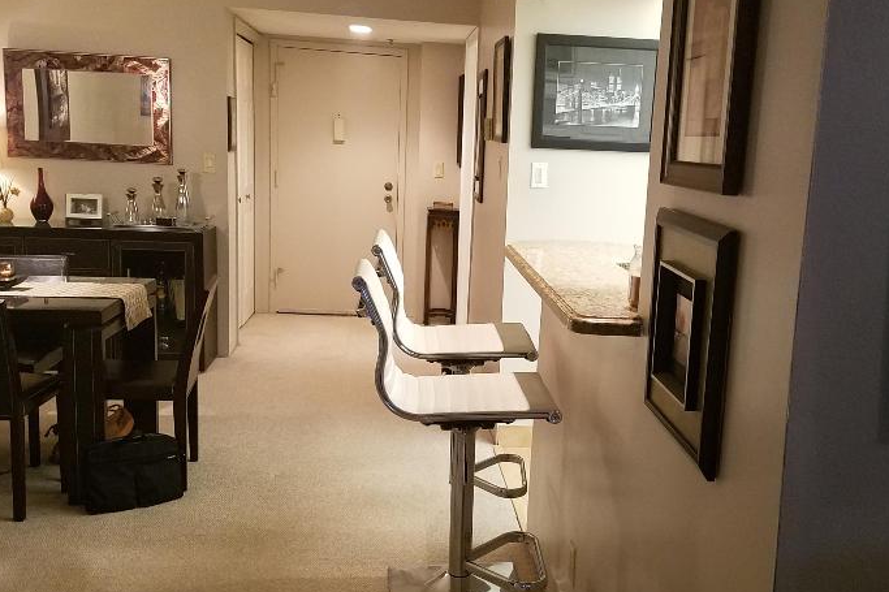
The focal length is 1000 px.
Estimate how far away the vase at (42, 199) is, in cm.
578.2
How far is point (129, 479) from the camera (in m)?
3.753
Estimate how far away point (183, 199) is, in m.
5.878
